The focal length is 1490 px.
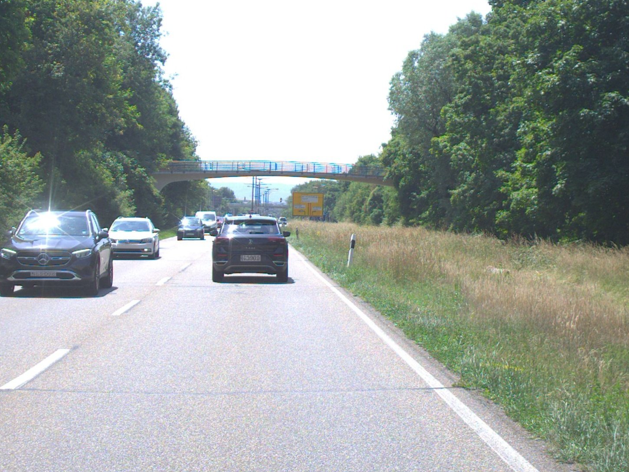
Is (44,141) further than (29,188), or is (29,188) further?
(44,141)

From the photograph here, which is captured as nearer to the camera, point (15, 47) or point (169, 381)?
point (169, 381)

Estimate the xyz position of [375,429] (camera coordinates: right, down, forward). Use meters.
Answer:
(0.44, 1.39, 10.79)

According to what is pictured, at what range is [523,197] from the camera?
7198 centimetres

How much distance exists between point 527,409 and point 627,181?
4061cm

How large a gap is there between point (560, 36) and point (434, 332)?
37.4 m

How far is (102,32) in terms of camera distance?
79003 millimetres

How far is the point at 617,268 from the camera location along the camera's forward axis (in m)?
40.3

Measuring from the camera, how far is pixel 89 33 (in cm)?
7676

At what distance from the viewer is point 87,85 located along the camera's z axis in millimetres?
75030

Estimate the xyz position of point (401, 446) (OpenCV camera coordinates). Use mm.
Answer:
(579, 1397, 9997)

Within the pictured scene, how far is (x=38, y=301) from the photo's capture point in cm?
2619

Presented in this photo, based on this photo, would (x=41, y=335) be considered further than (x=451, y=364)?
Yes

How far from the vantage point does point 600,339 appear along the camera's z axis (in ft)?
63.2

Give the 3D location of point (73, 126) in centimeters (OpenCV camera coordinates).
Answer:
(-1228, -553, 7586)

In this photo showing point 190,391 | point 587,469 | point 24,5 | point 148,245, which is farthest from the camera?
point 24,5

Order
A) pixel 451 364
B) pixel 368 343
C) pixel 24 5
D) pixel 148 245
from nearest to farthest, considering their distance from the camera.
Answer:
pixel 451 364
pixel 368 343
pixel 148 245
pixel 24 5

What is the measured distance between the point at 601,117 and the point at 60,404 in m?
41.5

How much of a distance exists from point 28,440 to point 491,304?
14.3 meters

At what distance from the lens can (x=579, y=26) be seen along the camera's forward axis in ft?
176

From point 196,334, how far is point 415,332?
2.85 meters

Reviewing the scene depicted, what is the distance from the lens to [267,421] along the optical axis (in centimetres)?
1117

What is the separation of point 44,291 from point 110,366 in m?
14.6
